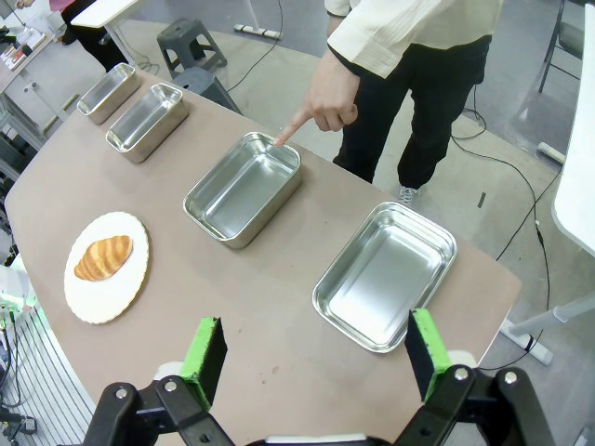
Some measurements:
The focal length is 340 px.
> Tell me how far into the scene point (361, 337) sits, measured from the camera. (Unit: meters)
The depth is 0.418 m.
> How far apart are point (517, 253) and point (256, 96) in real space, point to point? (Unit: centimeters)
About 173.3 cm apart.
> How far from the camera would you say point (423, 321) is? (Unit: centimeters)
12.2 cm or so.
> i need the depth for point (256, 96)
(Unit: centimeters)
201.5 cm, roughly.
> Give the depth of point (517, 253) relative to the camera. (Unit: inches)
49.4 in, roughly.
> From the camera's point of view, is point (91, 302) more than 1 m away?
no
